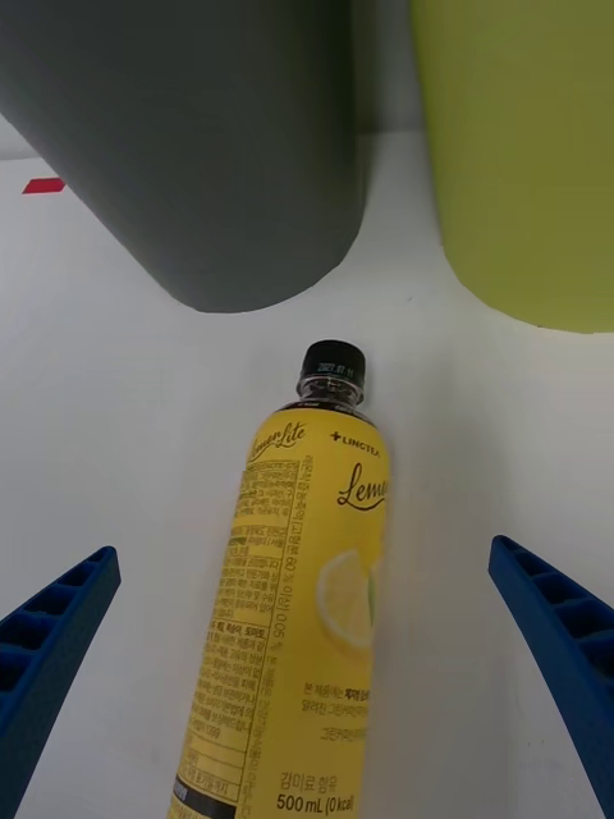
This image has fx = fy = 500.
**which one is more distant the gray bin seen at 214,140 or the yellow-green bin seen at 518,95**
The gray bin.

